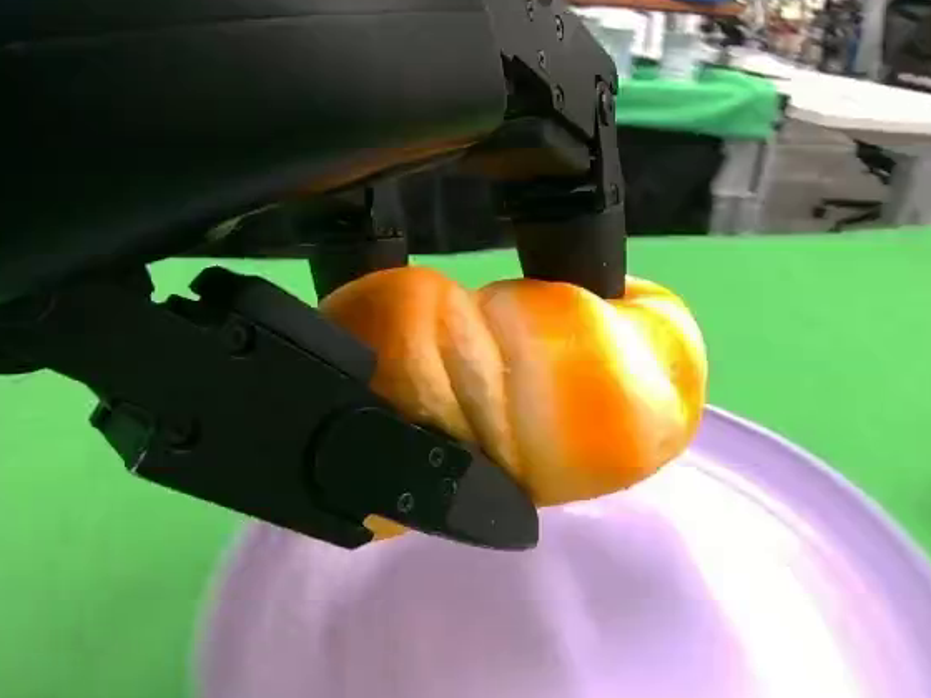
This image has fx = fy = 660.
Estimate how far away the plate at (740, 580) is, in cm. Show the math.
Real span ≈ 20.0 cm
Opposite edges: (230, 557), (923, 557)
Span in pixels = 923 − 230 = 693 px
Distance = focal length × real span / span in pixels = 660 × 20.0 / 693 = 19.0 cm
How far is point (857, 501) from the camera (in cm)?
21.3
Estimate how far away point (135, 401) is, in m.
0.075
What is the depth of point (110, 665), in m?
0.175
